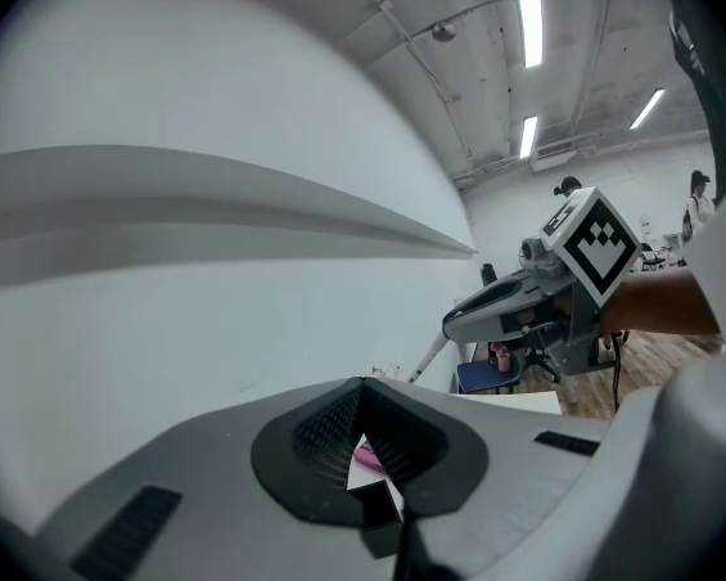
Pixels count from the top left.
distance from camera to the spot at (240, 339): 0.385 m
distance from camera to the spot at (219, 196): 0.357 m
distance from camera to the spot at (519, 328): 0.143 m
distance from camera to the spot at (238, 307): 0.392 m
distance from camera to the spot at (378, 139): 0.790 m
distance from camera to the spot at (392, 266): 0.945 m
